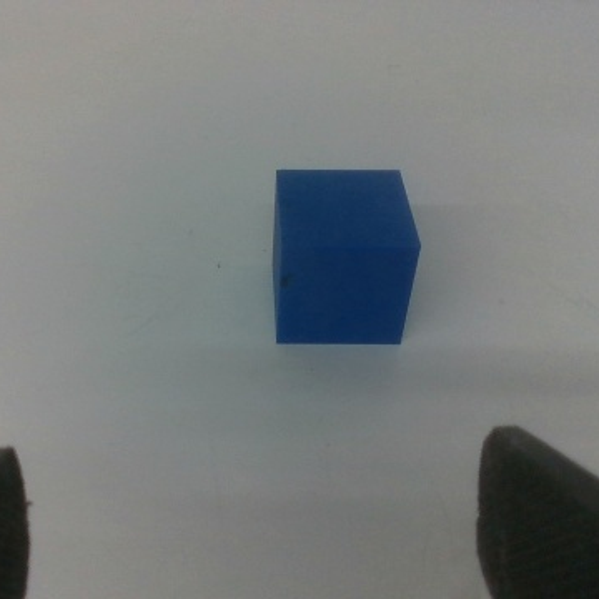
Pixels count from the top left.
the blue cube located at (x=345, y=255) L-R distance from jaws = 3.4 cm to the right.
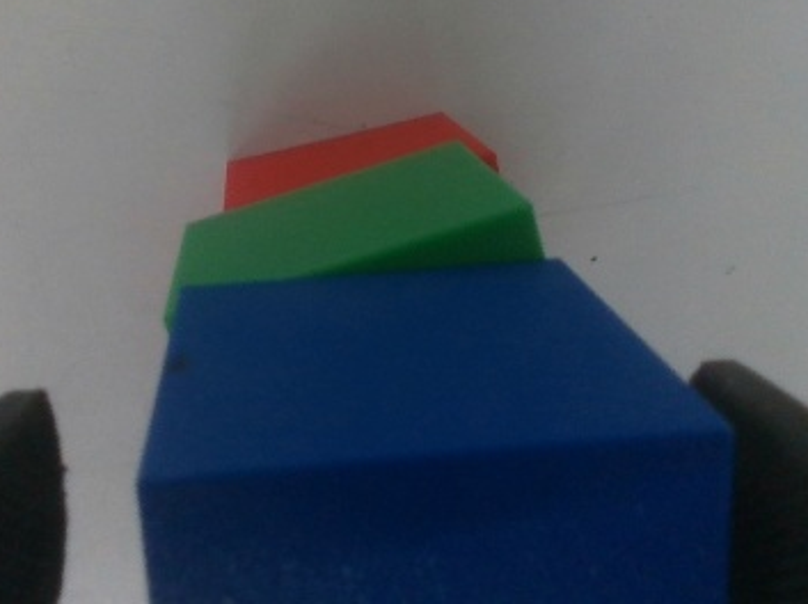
the blue cube located at (x=417, y=422) L-R distance from jaws = 0.2 cm to the right.
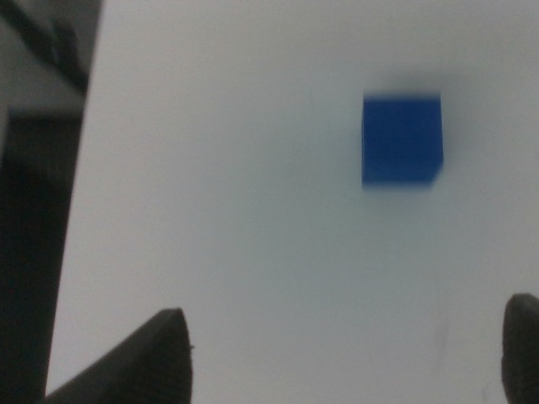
the blue cube located at (x=403, y=140) L-R distance from jaws = 3.7 cm to the right.
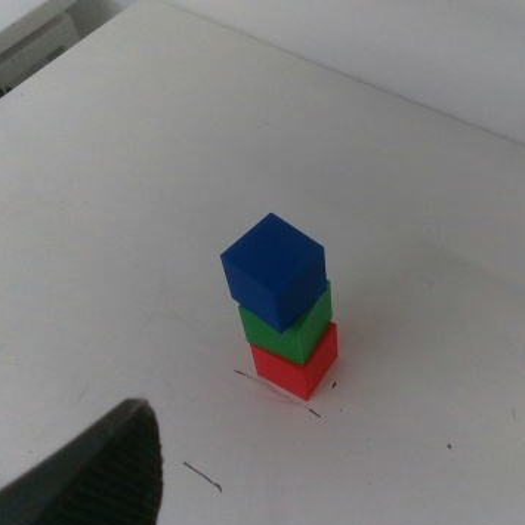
the blue cube located at (x=277, y=269) L-R distance from jaws = 3.9 cm to the left.
